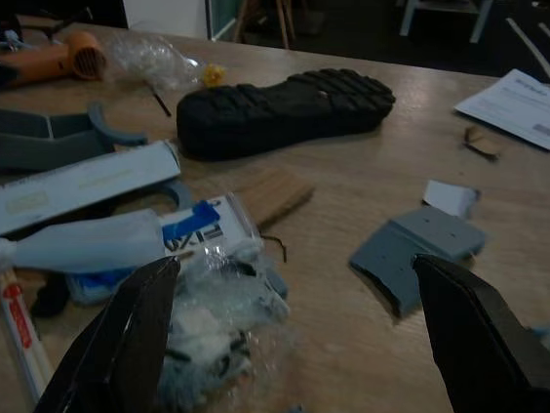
Query: What size is the black sole seen at (282, 103) along its longest edge (centimetres)? Roughly is fine.
Result: About 19 cm
Query: Say which is nearer to the lens: the white box seen at (70, 187) or the black sole seen at (282, 103).
Result: The white box
Query: I'd like the distance from the camera to the blue-and-white packet seen at (184, 237). Give it in centimetres. Roughly is fine.
Result: About 23 cm
